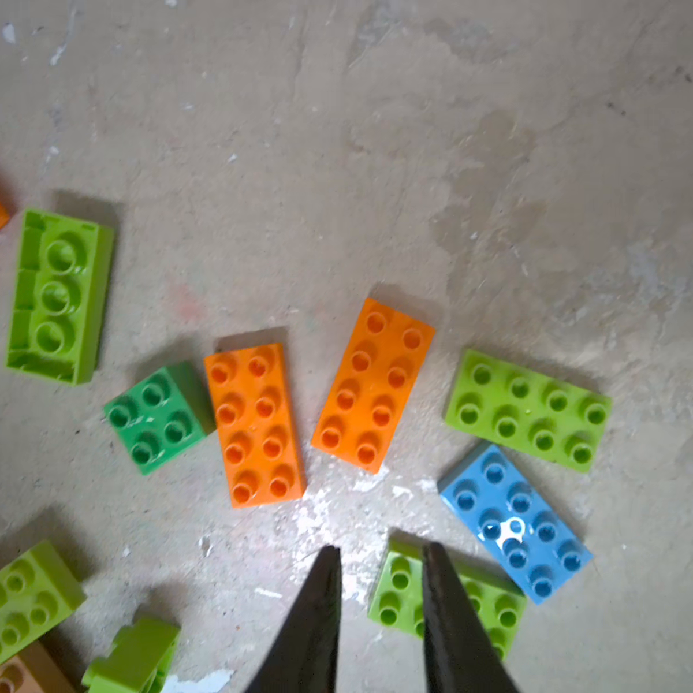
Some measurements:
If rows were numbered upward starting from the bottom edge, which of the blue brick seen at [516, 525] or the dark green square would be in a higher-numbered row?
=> the dark green square
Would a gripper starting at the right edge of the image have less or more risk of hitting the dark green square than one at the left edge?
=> less
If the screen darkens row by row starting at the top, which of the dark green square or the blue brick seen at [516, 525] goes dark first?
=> the dark green square
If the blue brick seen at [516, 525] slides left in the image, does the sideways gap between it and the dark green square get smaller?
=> yes
